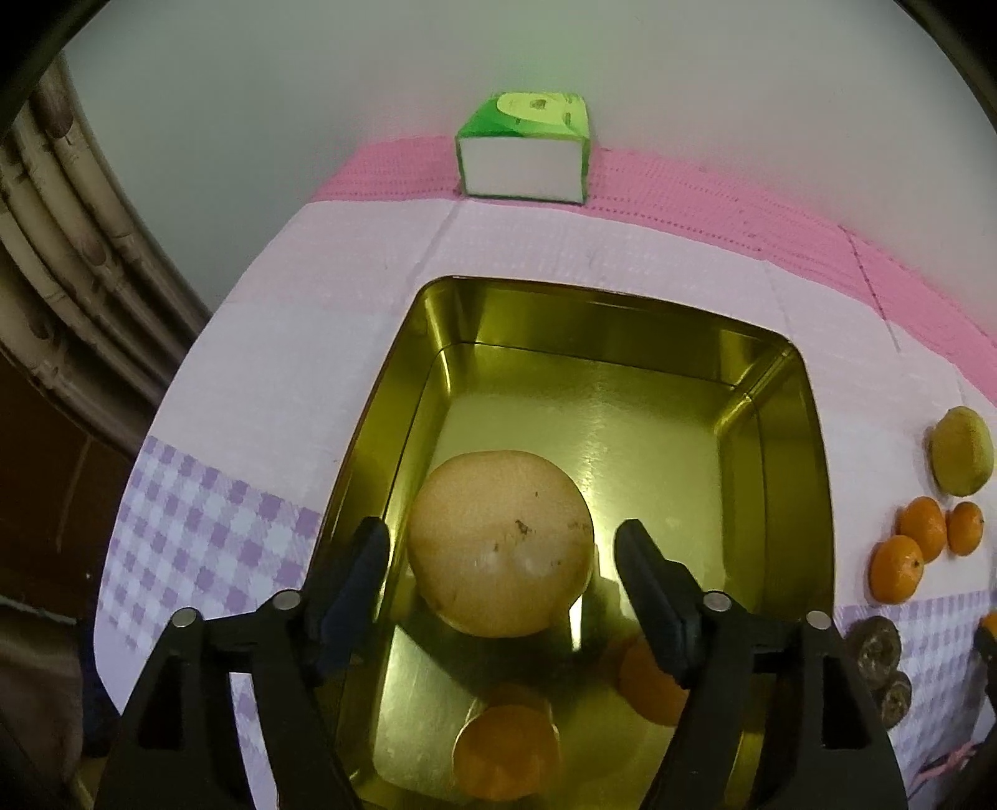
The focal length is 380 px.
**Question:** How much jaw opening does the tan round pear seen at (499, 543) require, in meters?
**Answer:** 0.06 meters

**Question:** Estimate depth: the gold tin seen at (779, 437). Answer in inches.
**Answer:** 6 inches

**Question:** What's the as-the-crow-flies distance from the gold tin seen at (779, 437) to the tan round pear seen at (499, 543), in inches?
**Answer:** 6 inches

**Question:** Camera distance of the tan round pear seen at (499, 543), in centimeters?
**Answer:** 11 centimeters

